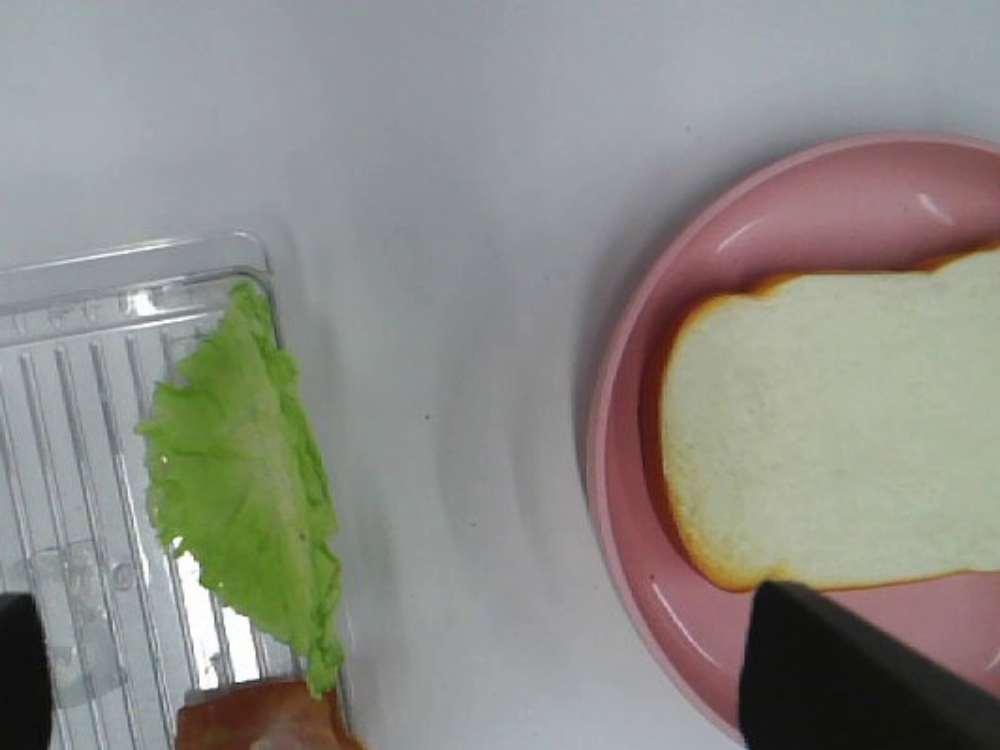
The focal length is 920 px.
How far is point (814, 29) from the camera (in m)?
0.32
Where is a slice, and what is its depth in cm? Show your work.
Pixel: (831, 412)
Edges: (822, 275), (853, 586)
Size in the image = √((853 - 822)² + (586 - 275)²) = 313 px
True size ≈ 9.8 cm
Distance from the camera = focal length × true size / size in the image = 920 × 9.8 / 313 = 28.8 cm
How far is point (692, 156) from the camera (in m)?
0.32
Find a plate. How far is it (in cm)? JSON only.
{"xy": [893, 198], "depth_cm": 30.7}
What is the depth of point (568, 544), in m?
0.31
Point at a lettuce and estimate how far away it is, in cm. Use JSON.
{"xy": [237, 480], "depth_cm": 28.6}
